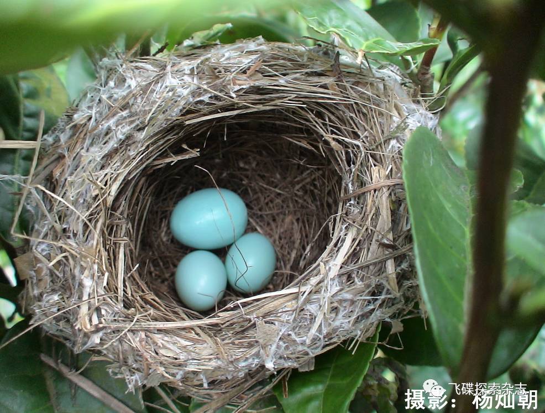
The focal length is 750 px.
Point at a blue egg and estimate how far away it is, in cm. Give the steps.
Pixel: (209, 219)
Edge pixels: (170, 226), (247, 211)
Size in the image = √((247 - 170)² + (226 - 211)²) = 78 px
True size ≈ 2.3 cm
Depth = focal length · true size / size in the image = 750 · 2.3 / 78 = 22.1 cm
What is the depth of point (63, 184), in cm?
18.5
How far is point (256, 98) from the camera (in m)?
0.196
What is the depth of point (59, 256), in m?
0.179
